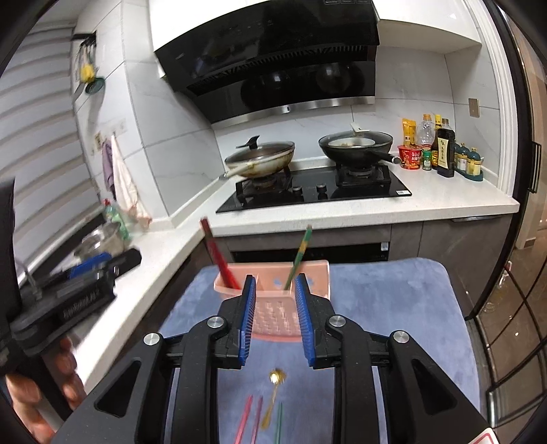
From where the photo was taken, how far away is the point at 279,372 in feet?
1.013

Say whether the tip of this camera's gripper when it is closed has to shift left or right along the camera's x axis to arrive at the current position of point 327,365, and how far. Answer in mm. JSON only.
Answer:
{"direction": "right", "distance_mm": 18}

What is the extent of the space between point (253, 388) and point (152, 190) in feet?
2.518

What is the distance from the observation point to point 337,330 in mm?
72

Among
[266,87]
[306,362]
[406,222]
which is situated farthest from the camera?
[266,87]

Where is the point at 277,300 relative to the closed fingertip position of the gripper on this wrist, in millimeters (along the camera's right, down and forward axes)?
(2, 70, 179)

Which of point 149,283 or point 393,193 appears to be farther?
point 393,193

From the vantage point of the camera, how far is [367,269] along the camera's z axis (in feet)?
1.585

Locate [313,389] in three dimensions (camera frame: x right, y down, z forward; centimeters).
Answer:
(6.4, 26.6, 27.5)

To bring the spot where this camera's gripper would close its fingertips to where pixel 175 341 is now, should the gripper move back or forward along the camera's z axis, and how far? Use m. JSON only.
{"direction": "back", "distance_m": 0.058}

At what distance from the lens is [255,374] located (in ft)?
1.053

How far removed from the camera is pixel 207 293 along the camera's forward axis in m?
0.532

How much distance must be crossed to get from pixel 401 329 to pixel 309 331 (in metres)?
0.368

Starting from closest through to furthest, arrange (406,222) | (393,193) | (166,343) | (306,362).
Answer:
1. (166,343)
2. (306,362)
3. (406,222)
4. (393,193)

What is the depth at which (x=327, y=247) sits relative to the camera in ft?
2.350

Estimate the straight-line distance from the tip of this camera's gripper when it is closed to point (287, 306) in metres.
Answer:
0.202

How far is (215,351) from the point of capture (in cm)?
6.6

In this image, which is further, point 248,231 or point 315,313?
point 248,231

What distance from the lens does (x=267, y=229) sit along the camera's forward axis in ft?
2.317

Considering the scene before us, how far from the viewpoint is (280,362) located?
13.18 inches

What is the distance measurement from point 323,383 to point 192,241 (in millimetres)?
620

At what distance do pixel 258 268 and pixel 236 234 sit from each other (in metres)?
0.393

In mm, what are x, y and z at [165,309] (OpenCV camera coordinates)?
(-335, 247, 557)

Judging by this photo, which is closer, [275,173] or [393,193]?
[393,193]

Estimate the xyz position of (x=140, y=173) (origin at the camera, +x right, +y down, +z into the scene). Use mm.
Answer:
(-542, -226, 708)

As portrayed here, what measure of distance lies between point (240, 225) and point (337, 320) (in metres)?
0.661

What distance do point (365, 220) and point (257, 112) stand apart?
2.565ft
